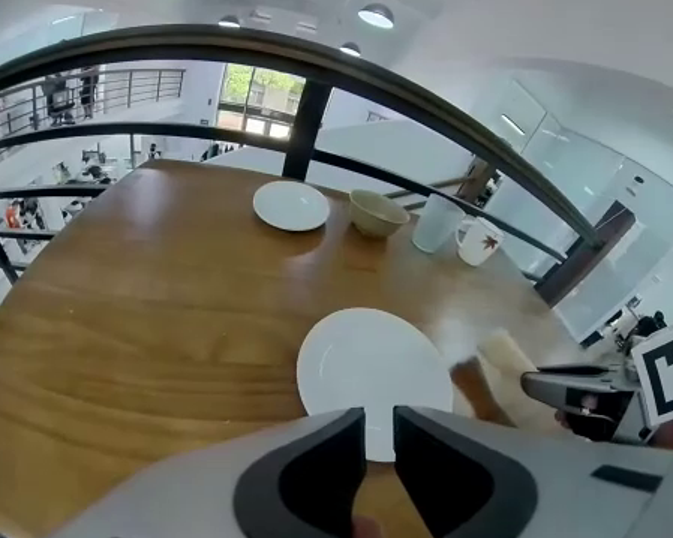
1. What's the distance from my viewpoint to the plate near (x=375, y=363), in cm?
20.2 centimetres.
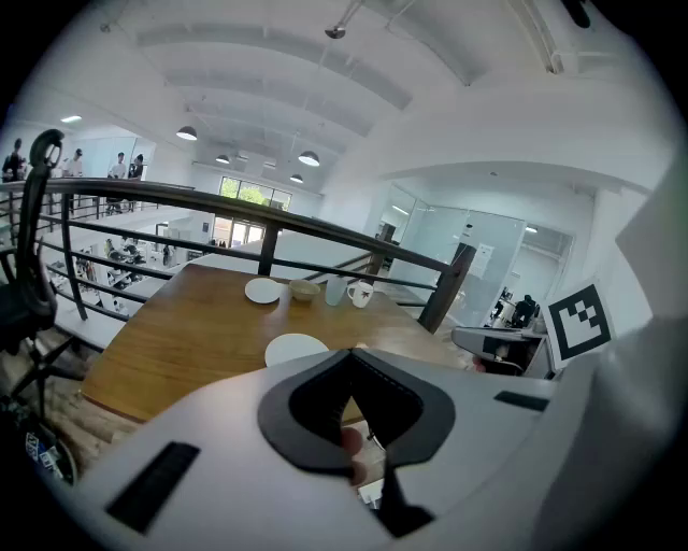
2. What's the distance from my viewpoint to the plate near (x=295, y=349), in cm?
36.6 centimetres.
